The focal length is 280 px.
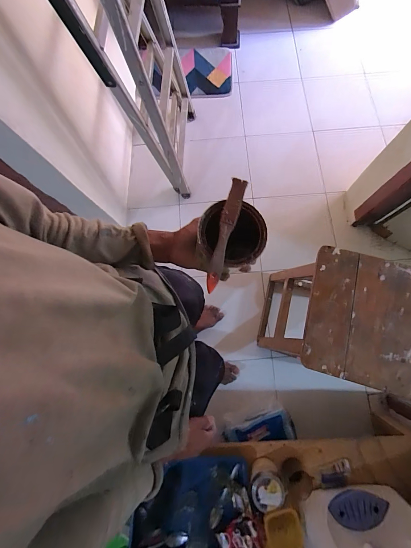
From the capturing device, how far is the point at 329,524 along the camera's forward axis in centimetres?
83.5

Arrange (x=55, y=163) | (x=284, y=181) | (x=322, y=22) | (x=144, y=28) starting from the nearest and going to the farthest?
1. (x=55, y=163)
2. (x=144, y=28)
3. (x=284, y=181)
4. (x=322, y=22)

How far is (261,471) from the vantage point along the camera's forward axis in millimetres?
907

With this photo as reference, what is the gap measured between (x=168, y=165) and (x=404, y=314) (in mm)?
1043

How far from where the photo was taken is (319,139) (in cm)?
163.9

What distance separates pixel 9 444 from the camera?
0.674 ft

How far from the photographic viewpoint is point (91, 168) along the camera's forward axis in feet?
3.623

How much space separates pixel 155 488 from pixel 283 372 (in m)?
0.912

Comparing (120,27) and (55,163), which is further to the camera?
(55,163)

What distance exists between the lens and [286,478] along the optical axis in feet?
3.090

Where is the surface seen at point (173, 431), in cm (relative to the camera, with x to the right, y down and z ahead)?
(-4.6, 23.8, 49.0)

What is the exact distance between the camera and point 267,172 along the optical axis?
56.33 inches

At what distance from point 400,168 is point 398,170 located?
0.41 inches

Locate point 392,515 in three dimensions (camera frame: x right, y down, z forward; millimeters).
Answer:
(525, 647, 843)

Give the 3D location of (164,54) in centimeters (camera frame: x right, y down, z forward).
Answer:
(-18.0, -100.5, 113.7)

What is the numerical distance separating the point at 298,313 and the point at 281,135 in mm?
973

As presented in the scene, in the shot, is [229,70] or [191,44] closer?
[229,70]

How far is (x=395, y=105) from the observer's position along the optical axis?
1397mm

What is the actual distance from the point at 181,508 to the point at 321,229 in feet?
3.992

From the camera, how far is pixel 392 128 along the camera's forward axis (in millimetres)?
1409

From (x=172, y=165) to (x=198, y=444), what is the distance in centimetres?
103.2

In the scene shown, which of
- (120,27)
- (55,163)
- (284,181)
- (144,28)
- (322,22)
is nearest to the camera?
(120,27)

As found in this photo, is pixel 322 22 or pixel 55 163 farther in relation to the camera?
pixel 322 22
